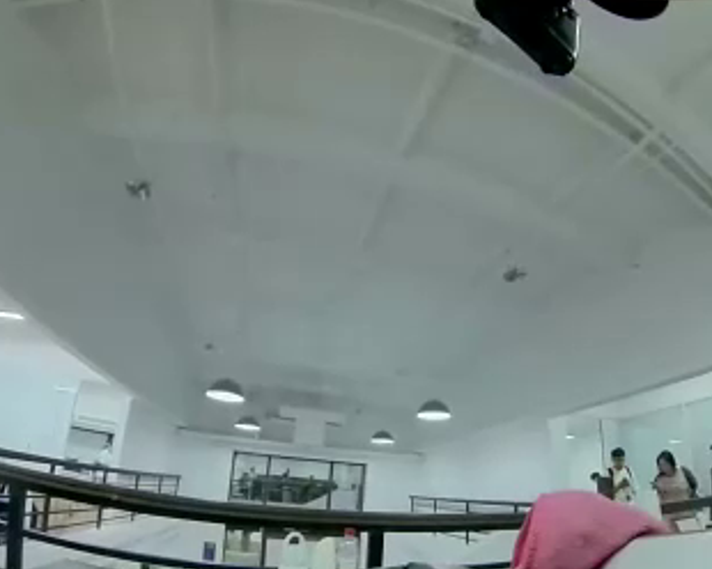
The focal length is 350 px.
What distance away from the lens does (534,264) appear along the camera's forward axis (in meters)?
3.69

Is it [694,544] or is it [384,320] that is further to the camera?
[384,320]

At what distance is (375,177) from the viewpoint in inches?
125.47

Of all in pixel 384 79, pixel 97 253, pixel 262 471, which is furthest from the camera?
pixel 262 471

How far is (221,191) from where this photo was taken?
345.9 cm

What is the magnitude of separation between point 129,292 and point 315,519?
4.06 meters

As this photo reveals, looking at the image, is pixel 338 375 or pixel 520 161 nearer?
pixel 520 161

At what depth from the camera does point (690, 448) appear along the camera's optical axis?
10.268 ft

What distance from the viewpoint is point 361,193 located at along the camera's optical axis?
11.017ft

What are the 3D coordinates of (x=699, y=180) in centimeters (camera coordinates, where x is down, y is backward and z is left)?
(-108.1, -211.4, -267.2)

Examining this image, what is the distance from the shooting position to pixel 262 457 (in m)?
6.39

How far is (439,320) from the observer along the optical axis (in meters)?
4.83

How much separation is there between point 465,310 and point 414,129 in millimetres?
2612

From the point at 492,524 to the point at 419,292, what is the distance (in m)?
3.46

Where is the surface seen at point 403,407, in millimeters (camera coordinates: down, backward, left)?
(2462, -6665, -929)

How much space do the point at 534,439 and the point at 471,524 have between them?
14.391 ft

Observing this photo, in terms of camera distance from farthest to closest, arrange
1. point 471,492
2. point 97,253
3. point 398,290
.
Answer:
point 471,492 > point 398,290 > point 97,253

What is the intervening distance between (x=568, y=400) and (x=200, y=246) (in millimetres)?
4942

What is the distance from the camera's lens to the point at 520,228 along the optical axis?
10.955 ft

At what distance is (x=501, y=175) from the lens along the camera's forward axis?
114.65 inches

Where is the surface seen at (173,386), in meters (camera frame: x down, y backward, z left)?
(1.656, -5.821, 3.327)

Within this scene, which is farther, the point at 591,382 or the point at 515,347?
the point at 515,347

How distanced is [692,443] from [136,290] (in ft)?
25.43
